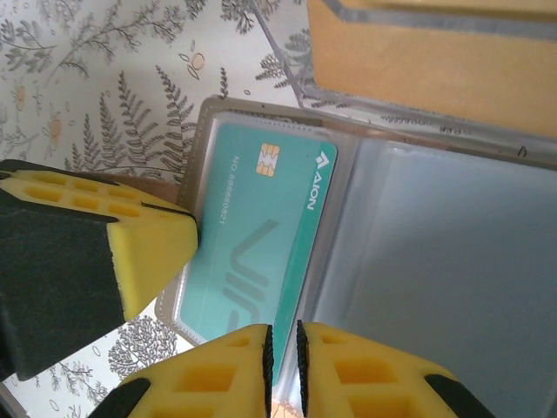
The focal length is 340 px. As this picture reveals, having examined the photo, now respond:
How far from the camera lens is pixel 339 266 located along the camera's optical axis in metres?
0.11

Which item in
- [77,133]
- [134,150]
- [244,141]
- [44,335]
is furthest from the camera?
[77,133]

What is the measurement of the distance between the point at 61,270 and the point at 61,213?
0.02 metres

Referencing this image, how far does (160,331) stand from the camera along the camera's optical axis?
0.16 m

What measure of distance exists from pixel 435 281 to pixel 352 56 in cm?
6.7

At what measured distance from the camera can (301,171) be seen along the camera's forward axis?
0.11 meters

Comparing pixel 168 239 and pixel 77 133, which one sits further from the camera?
pixel 77 133

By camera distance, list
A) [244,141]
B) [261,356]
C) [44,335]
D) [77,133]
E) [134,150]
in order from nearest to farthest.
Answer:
[261,356], [44,335], [244,141], [134,150], [77,133]

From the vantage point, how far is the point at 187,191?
0.496ft

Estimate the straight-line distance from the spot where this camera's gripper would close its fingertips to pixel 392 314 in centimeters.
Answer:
3.2

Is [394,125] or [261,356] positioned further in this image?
[394,125]

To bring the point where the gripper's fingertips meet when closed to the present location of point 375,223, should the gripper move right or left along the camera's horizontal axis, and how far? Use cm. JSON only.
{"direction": "right", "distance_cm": 2.7}

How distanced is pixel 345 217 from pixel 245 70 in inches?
2.95

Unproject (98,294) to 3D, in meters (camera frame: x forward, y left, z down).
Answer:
(0.105, 0.057, 0.027)

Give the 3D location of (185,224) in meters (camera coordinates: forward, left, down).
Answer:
(0.128, 0.036, 0.006)

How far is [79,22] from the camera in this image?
7.97 inches

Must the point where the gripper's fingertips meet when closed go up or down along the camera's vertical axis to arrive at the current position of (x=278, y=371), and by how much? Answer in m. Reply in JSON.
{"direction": "down", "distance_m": 0.021}

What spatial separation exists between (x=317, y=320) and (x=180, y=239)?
0.06 m

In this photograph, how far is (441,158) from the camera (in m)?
0.10

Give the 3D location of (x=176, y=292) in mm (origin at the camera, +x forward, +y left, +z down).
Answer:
(146, 45, 36)

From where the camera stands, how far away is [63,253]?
9.6 cm

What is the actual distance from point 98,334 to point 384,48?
0.12m

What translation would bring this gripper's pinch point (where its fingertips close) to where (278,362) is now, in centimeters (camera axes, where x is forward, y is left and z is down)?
(2.5, 0.2, 1.8)

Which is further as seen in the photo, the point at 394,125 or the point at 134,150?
the point at 134,150

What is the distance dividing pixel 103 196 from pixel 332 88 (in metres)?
0.09

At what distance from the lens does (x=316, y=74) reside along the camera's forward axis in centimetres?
10.8

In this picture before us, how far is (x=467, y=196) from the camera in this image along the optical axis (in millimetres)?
91
